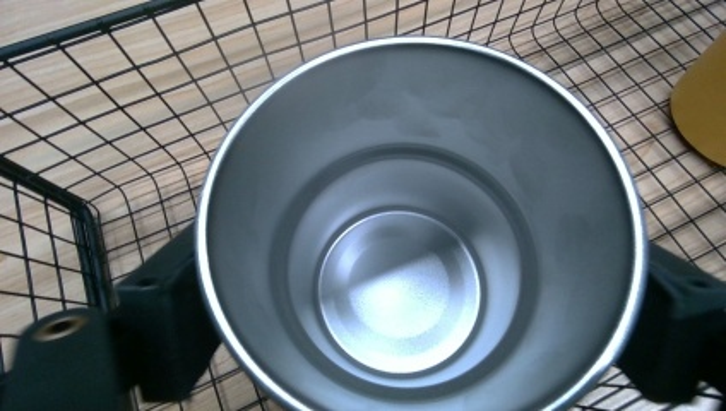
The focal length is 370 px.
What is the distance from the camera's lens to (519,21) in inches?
7.57

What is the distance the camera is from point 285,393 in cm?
5.0

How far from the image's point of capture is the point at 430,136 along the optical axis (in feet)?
0.316

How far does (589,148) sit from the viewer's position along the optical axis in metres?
0.067

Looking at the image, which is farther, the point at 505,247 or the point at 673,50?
the point at 673,50

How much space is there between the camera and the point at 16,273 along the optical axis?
151mm

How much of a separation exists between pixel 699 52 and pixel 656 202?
91 millimetres

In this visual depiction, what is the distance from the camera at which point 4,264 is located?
152 mm

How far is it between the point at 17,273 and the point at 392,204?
0.157 metres

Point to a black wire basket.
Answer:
(52,43)

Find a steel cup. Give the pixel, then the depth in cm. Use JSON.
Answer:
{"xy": [398, 290], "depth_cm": 12.1}

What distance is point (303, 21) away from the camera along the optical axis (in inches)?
7.79

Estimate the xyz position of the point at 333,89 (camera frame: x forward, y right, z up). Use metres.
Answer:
(0.080, -0.006, 0.025)

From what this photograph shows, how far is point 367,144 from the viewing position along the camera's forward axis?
0.098 meters

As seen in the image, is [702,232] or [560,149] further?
[702,232]

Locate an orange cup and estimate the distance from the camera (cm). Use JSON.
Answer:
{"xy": [702, 103], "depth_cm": 14.9}

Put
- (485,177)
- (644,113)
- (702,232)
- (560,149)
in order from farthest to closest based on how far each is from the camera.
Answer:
1. (644,113)
2. (702,232)
3. (485,177)
4. (560,149)

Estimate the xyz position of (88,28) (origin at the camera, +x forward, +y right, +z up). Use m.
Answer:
(0.099, -0.074, 0.048)
